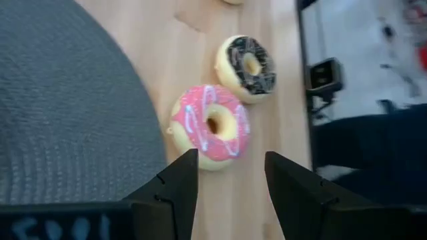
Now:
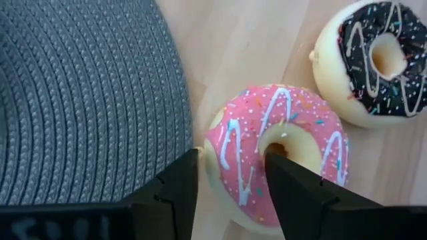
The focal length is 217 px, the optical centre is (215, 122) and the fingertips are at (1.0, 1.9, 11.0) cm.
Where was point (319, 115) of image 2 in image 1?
[229, 97]
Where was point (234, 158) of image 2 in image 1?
[194, 126]
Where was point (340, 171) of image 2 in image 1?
[245, 125]
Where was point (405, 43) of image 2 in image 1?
[258, 56]
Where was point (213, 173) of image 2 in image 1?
[183, 138]
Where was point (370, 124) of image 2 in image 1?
[251, 100]
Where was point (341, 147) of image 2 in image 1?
[242, 111]
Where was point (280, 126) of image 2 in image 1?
[212, 105]
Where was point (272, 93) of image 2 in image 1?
[203, 88]
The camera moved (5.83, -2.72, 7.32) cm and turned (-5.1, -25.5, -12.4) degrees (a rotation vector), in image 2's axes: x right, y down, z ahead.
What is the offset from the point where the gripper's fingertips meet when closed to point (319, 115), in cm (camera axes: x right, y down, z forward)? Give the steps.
Same point in image 1: (229, 97)
Lens distortion: small
With the camera's turn undone = (229, 97) rotated by (5.1, 25.5, 12.4) degrees = (345, 88)
Parallax in y = 88 - 115 = -27 px
Pixels from centre = 88 - 122 = -34 px
Depth = (focal length * move down - pixels from centre * move ahead) / parallax = (217 * (-2.72) - (-34) * 7.32) / (-27) = (-590.24 - (-248.88)) / (-27) = -341.36 / (-27) = 12.6 cm
Right of the camera = (x - centre x) * depth / focal length = (319 - 215) * 12.6 / 217 = 6.0 cm
Down from the camera = (y - centre y) * depth / focal length = (115 - 122) * 12.6 / 217 = -0.4 cm
Offset = (right, down, depth) - fingertips = (6.0, -0.4, 12.6) - (1.0, 1.9, 11.0) = (5.0, -2.3, 1.6) cm
Between the fingers? no
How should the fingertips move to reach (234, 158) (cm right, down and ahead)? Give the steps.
Same point in image 1: (194, 126)
Lens distortion: small
With the camera's turn undone = (194, 126) rotated by (5.1, 25.5, 12.4) degrees = (295, 112)
Parallax in x = 295 - 234 = 61 px
Pixels from centre = 295 - 215 = 80 px
Depth = (focal length * move right - pixels from centre * move ahead) / parallax = (217 * 5.83 - 80 * 7.32) / 61 = (1265.11 - 585.6) / 61 = 679.51 / 61 = 11.1 cm
Right of the camera = (x - centre x) * depth / focal length = (234 - 215) * 11.1 / 217 = 1.0 cm
Down from the camera = (y - centre y) * depth / focal length = (158 - 122) * 11.1 / 217 = 1.8 cm
Offset = (right, down, depth) - fingertips = (1.0, 1.8, 11.1) - (1.0, 1.9, 11.0) = (0.0, -0.1, 0.1) cm
Between the fingers? yes
